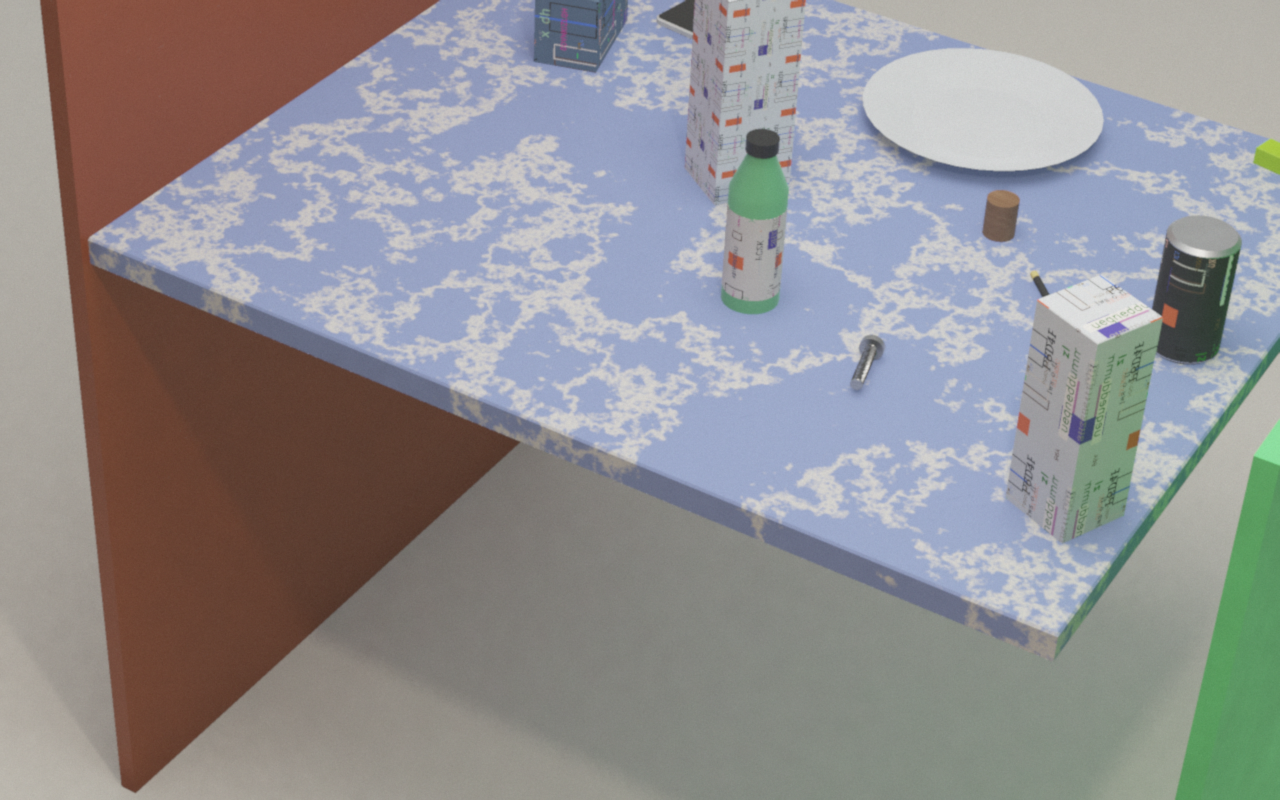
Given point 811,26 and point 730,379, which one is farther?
point 811,26

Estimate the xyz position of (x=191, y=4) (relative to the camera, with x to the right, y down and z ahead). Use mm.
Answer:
(-420, -371, 2479)

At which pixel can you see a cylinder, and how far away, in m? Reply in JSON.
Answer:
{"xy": [1000, 215], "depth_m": 2.508}

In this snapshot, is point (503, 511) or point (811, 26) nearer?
point (811, 26)

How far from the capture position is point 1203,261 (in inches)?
90.79

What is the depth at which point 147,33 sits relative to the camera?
2.44m

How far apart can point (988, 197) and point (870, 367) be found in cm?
27.7

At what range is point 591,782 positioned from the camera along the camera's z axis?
2928mm

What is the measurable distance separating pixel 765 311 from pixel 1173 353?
1.208ft

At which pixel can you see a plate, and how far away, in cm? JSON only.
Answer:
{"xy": [983, 109], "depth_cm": 271.9}

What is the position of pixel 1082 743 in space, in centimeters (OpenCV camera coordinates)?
(50.4, 39.1, 301.2)

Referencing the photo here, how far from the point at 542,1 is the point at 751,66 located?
0.33m

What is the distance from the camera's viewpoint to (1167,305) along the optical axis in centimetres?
234.9

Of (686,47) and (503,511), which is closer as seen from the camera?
(686,47)

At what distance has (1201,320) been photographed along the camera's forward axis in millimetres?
2343

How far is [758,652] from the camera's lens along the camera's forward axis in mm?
3112

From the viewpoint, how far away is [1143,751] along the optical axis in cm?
300.5

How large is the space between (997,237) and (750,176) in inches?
12.20

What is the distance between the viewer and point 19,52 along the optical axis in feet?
13.68
